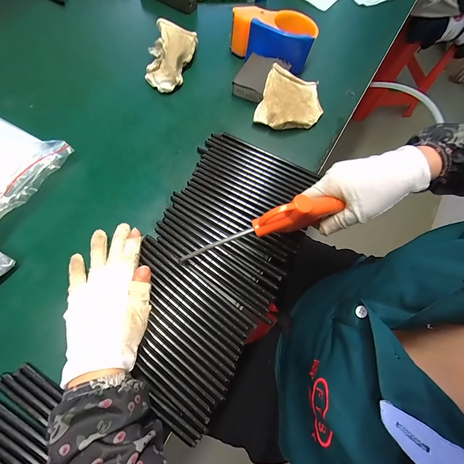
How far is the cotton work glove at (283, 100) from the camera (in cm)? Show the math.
Edges: (263, 91), (323, 113)
Physical span parallel to the image plane ≈ 9.9 cm
Apparent span = sqrt((323 - 263)^2 + (113 - 91)^2) = 64 px
Focal length ≈ 240 px
Depth = focal length * physical span / apparent span = 240 * 9.9 / 64 = 37.1 cm
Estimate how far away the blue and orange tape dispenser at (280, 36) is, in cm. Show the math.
Edges: (232, 9), (317, 36)
Physical span parallel to the image plane ≈ 14.9 cm
Apparent span = sqrt((317 - 232)^2 + (36 - 9)^2) = 89 px
Depth = focal length * physical span / apparent span = 240 * 14.9 / 89 = 40.2 cm
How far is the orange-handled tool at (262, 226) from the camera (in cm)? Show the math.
Edges: (180, 263), (319, 197)
Physical span parallel to the image plane ≈ 16.3 cm
Apparent span = sqrt((319 - 180)^2 + (263 - 197)^2) = 154 px
Depth = focal length * physical span / apparent span = 240 * 16.3 / 154 = 25.4 cm
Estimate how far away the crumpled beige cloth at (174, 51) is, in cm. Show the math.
Edges: (179, 26), (159, 92)
Physical span parallel to the image plane ≈ 11.1 cm
Apparent span = sqrt((179 - 159)^2 + (92 - 26)^2) = 69 px
Depth = focal length * physical span / apparent span = 240 * 11.1 / 69 = 38.6 cm
